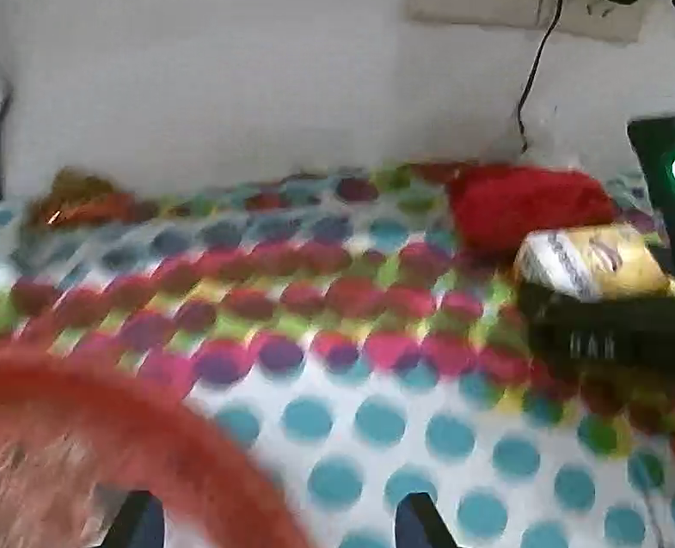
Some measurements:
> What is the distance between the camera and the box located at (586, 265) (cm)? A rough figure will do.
27
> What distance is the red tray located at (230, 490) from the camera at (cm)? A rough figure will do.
20
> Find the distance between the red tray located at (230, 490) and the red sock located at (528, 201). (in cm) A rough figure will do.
22
